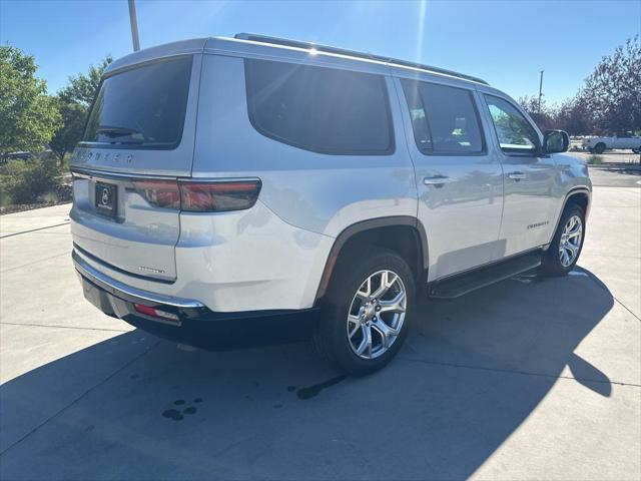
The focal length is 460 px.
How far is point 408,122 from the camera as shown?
10.6ft

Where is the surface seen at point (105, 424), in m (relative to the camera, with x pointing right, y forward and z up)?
(-1.26, 2.70, -1.08)

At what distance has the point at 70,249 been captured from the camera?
691 centimetres

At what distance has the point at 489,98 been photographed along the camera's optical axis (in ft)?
13.6

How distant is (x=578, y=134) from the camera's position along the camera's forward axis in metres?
49.9

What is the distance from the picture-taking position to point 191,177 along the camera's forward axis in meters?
2.24

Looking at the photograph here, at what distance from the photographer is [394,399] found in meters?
2.92

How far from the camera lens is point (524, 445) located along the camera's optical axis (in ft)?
8.16

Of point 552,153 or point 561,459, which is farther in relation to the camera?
point 552,153

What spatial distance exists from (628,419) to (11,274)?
252 inches

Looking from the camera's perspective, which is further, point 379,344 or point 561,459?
point 379,344

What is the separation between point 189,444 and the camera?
99.0 inches

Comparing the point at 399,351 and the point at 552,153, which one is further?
the point at 552,153

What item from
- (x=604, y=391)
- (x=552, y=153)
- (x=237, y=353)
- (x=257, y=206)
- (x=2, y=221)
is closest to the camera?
(x=257, y=206)

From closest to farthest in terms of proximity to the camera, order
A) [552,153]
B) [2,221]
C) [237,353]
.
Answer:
[237,353] → [552,153] → [2,221]

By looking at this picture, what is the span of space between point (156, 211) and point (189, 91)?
0.65 m

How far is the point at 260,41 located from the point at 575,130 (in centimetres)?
5316

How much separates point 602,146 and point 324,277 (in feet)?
145

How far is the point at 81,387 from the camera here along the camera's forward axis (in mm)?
3105

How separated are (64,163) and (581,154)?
3767 centimetres

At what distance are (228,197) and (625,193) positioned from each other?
14698 millimetres

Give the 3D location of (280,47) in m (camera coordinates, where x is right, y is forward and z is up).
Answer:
(-0.23, 2.66, 1.12)

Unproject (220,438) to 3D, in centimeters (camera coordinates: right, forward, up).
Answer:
(-56, 256, -110)
